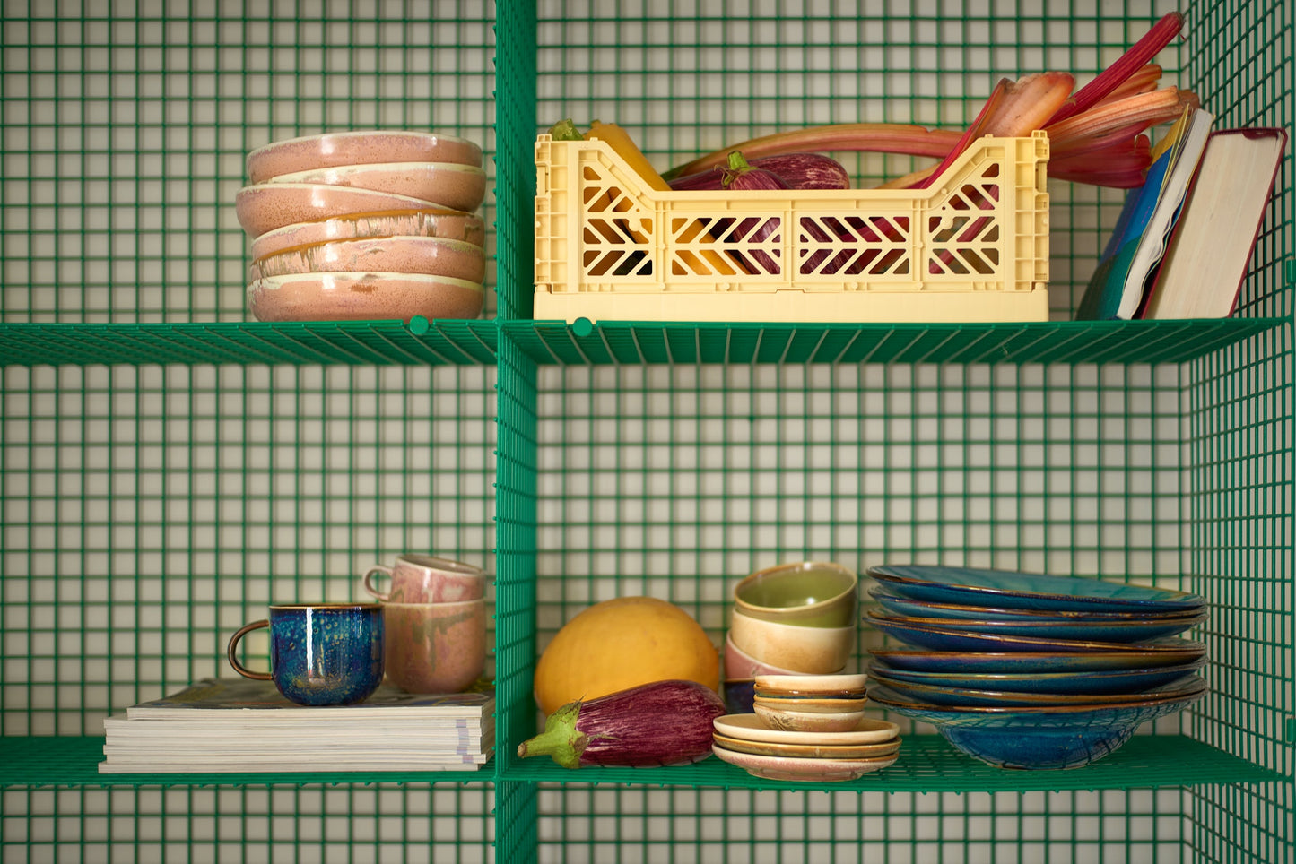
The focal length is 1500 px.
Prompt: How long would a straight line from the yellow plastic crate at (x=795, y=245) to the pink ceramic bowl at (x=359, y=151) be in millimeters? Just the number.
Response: 336

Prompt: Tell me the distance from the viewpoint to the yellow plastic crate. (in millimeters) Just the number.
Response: 1107

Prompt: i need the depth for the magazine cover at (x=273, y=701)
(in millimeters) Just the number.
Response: 1143

